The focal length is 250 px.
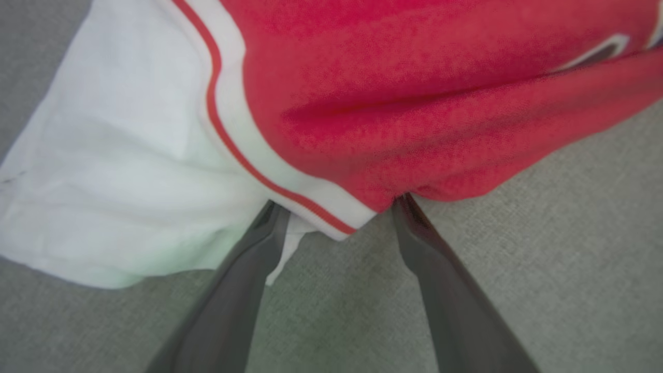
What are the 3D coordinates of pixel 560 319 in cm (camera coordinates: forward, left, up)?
(9.5, -9.1, -5.7)

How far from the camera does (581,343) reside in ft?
0.32

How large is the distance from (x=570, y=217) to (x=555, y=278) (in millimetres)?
24

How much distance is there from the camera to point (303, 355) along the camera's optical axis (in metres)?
0.09

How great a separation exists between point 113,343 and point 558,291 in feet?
0.55

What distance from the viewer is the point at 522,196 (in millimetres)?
91

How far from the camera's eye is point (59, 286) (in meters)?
0.09

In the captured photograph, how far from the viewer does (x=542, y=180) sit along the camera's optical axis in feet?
0.30

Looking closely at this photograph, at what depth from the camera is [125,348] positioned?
0.285ft

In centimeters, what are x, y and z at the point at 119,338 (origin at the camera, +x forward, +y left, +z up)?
(8.7, 7.6, -5.8)

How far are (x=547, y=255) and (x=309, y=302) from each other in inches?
3.56

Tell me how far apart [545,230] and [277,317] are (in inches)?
4.07

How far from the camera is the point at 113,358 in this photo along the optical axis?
0.286 feet

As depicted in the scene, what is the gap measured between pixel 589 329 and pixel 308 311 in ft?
0.38

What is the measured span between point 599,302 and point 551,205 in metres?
0.05

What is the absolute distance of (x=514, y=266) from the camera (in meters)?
0.09

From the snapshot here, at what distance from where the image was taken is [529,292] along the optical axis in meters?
0.09

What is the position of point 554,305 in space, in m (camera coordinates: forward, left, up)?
(0.094, -0.087, -0.050)
